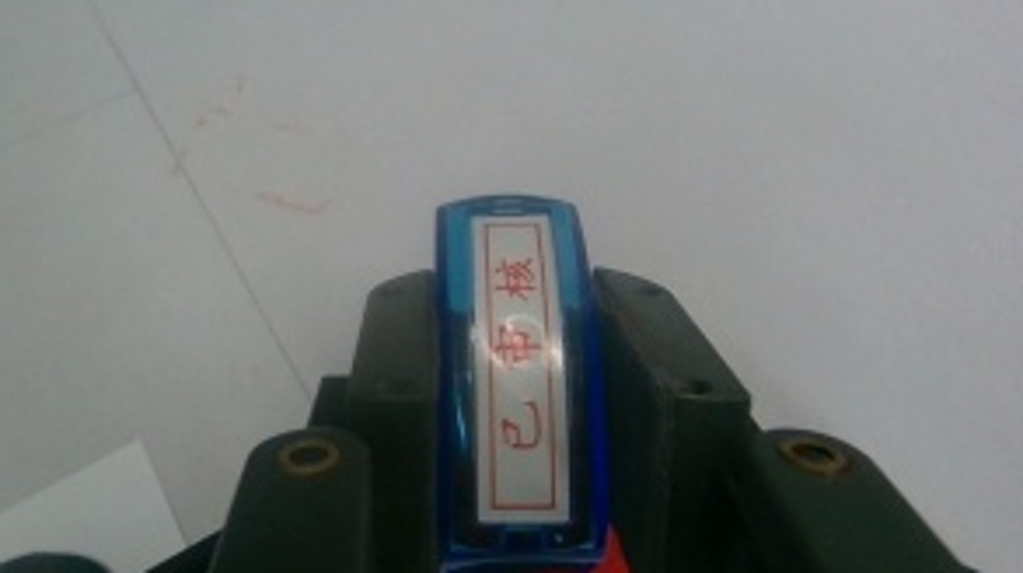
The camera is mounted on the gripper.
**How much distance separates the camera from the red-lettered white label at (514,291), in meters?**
About 0.092 m.

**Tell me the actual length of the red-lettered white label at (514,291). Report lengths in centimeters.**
3.7 cm.

